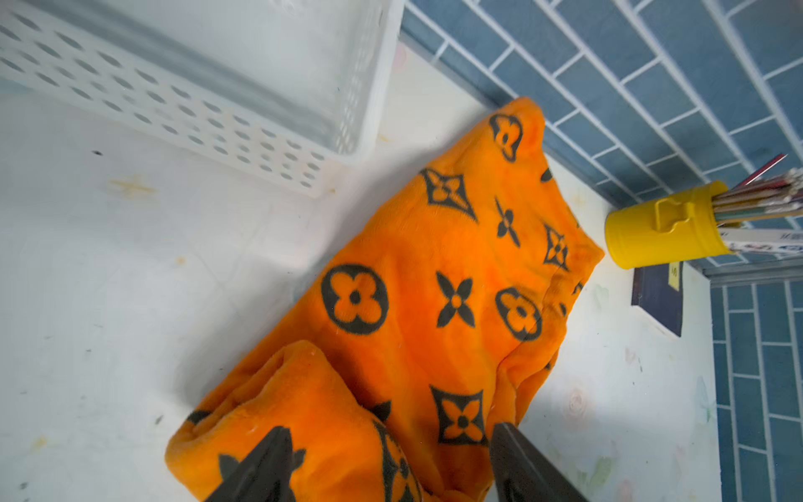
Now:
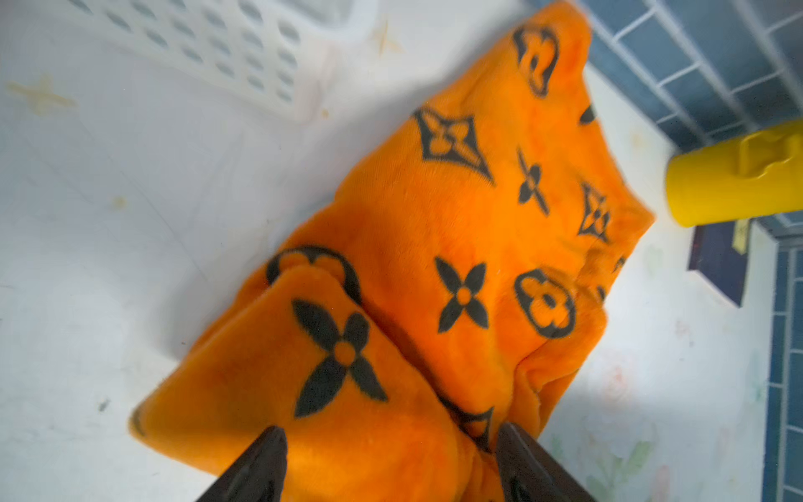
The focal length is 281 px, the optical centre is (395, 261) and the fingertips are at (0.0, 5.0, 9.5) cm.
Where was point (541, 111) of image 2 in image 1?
[512, 171]
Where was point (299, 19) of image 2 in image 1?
[326, 151]
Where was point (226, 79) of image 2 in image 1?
[264, 173]
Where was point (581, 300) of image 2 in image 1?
[546, 313]
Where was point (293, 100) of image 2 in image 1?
[312, 186]
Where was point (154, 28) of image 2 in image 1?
[221, 145]
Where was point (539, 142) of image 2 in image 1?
[511, 193]
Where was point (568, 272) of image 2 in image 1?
[536, 291]
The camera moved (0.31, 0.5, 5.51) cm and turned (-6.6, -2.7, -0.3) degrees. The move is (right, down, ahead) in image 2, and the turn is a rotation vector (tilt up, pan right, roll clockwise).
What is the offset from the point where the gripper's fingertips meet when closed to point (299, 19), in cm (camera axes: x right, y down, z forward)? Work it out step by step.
Same point in image 1: (326, 151)
Lens distortion: small
With the camera's turn undone = (326, 151) rotated by (6.6, 2.7, 0.3) degrees = (337, 113)
Shift in y = 113 - 19 = 94 px
Pixels from centre = 113 - 261 = -148 px
Depth = (focal length * move down - pixels from centre * move ahead) / shift = (281 * 0.5 - (-148) * 5.51) / 94 = (140.5 - (-815.48)) / 94 = 955.98 / 94 = 10.2 cm
Right of the camera ~ -3.5 cm
Down from the camera ~ -8.3 cm
From the fingertips = (right, down, depth) - fingertips = (-3.5, -8.3, 10.2) - (0.0, 5.0, 9.5) = (-3.5, -13.3, 0.7) cm
Between the fingers? no
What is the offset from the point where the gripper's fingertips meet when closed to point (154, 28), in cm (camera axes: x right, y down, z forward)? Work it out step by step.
Same point in image 1: (221, 145)
Lens distortion: small
With the camera's turn undone = (221, 145) rotated by (6.6, 2.7, 0.3) degrees = (230, 108)
Shift in y = 108 - 28 = 80 px
Pixels from centre = 108 - 261 = -153 px
Depth = (focal length * move down - pixels from centre * move ahead) / shift = (281 * 0.5 - (-153) * 5.51) / 80 = (140.5 - (-843.03)) / 80 = 983.53 / 80 = 12.3 cm
Right of the camera ~ -10.5 cm
Down from the camera ~ -9.6 cm
From the fingertips = (right, down, depth) - fingertips = (-10.5, -9.6, 12.3) - (0.0, 5.0, 9.5) = (-10.5, -14.6, 2.8) cm
Between the fingers? no
